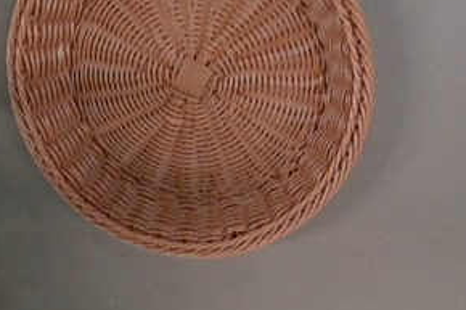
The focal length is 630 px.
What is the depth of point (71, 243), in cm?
60.8
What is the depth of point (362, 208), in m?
0.562
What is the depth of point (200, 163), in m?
0.551
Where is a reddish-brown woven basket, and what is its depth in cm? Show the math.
Location: (190, 52)
Edge pixels: (10, 70), (371, 70)
Span in pixels = 371 - 10 = 361 px
True span ≈ 28.7 cm
Depth = focal length * true span / span in pixels = 630 * 28.7 / 361 = 50.1 cm
